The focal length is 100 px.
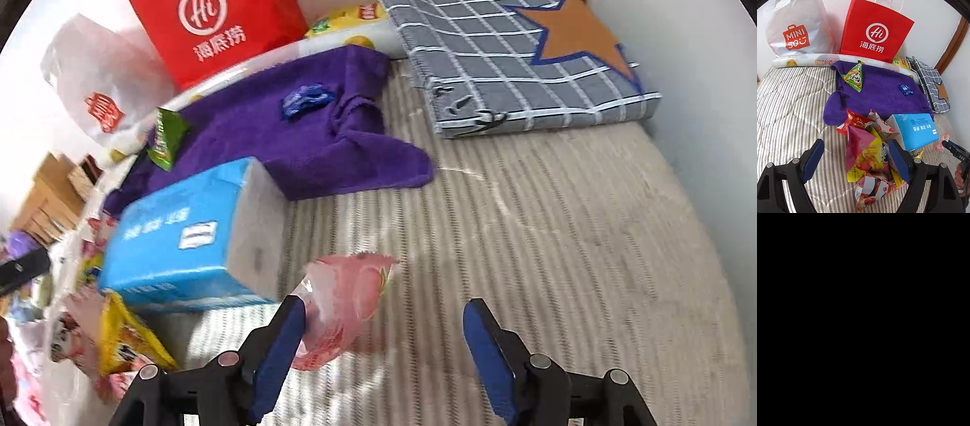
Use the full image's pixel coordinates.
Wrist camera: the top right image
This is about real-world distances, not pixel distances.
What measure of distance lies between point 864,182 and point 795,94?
0.257 metres

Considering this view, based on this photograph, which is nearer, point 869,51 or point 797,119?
point 797,119

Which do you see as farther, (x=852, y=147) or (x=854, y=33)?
(x=854, y=33)

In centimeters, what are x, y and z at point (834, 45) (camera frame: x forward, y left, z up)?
(34.9, 11.3, 25.5)

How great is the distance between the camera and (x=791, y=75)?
0.258 metres

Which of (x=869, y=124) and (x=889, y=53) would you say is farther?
(x=889, y=53)

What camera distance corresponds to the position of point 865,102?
274 mm

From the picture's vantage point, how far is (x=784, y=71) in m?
0.256

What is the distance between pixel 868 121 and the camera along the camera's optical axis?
179 millimetres

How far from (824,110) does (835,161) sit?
106mm

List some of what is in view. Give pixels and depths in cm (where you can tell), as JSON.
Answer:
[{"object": "orange logo", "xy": [796, 28]}, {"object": "purple towel", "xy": [881, 93], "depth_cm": 31.9}, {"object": "green triangular snack packet", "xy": [854, 77], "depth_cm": 28.0}, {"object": "small blue wrapped sweet", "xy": [905, 89], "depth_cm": 36.3}]

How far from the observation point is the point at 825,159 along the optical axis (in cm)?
16.1

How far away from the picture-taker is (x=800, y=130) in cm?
17.7

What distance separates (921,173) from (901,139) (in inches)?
5.01

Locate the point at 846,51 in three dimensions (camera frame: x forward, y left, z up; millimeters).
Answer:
(348, 62, 219)

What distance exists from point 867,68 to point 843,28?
0.233 meters

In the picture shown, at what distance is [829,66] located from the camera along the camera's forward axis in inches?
12.85

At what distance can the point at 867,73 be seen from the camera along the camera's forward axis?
35.3 centimetres
